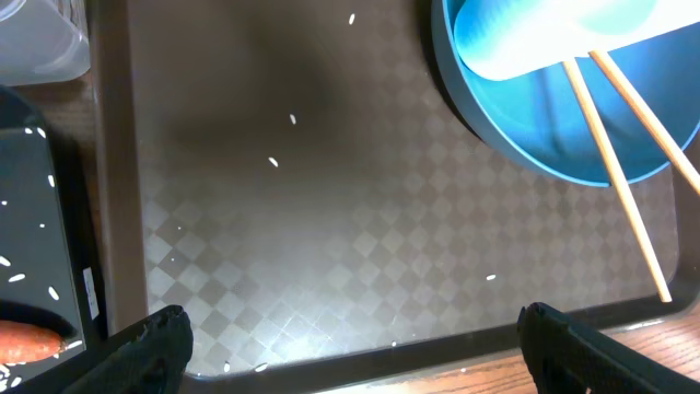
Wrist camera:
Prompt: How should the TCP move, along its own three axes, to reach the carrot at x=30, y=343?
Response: Left by 14.4 cm; down by 5.6 cm; forward by 4.2 cm.

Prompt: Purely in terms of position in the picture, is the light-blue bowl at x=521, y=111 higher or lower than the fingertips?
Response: Higher.

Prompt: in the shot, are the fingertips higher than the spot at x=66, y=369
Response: Yes.

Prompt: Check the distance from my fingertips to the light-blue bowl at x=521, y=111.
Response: 21.2 cm.

